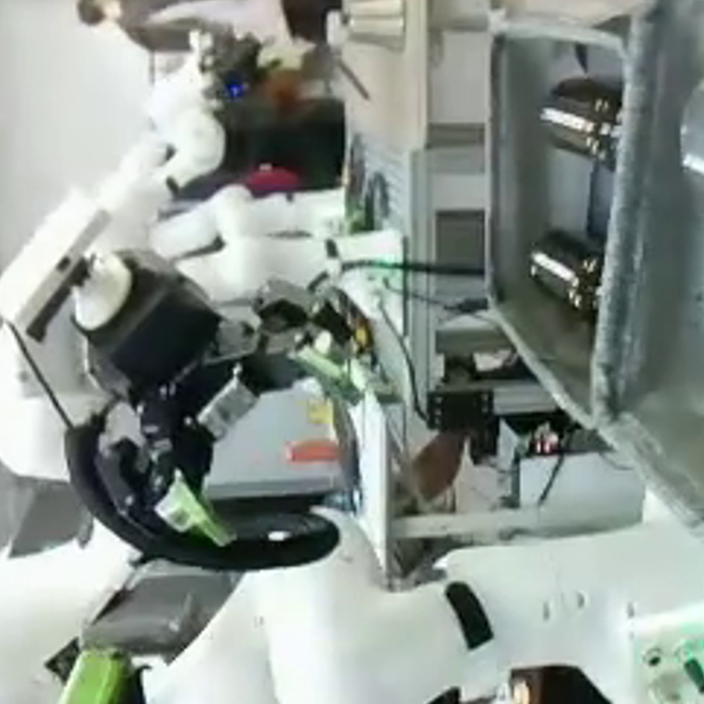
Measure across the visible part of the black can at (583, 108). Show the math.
Real size ≈ 4.8 cm
Endpoints: (572, 151), (592, 80)
Size in pixels = √((592 - 572)² + (151 - 80)²) = 74 px
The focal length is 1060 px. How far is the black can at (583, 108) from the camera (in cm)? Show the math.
Depth = focal length × real size / size in pixels = 1060 × 4.8 / 74 = 68.8 cm
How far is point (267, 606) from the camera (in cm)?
79.0
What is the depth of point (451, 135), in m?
2.117
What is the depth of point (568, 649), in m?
0.865
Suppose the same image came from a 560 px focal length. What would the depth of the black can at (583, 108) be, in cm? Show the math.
Depth = focal length × real size / size in pixels = 560 × 4.8 / 74 = 36.3 cm
